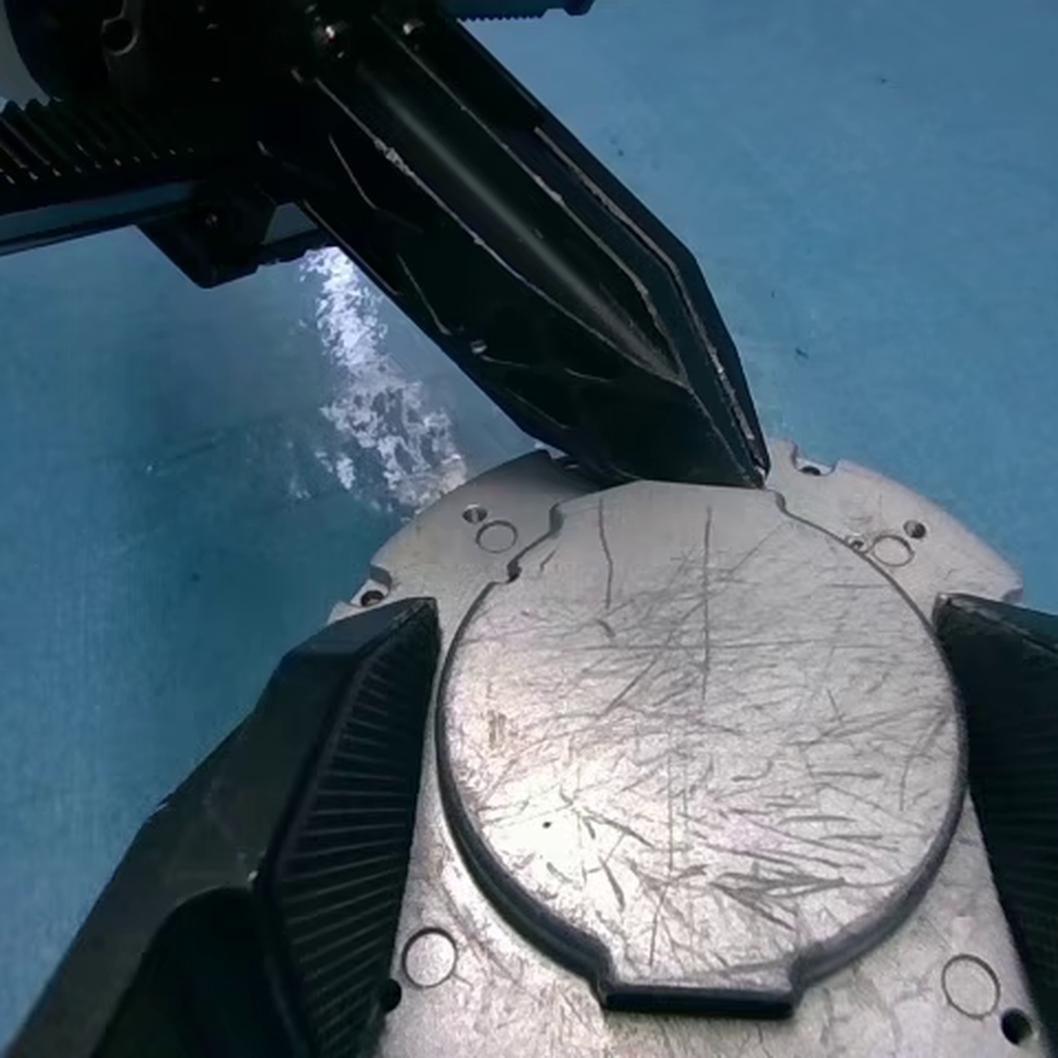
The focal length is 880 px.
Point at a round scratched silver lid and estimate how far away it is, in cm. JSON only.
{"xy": [699, 728], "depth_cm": 9.0}
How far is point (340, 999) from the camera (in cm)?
6.9
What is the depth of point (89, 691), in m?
0.15
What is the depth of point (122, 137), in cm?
9.5
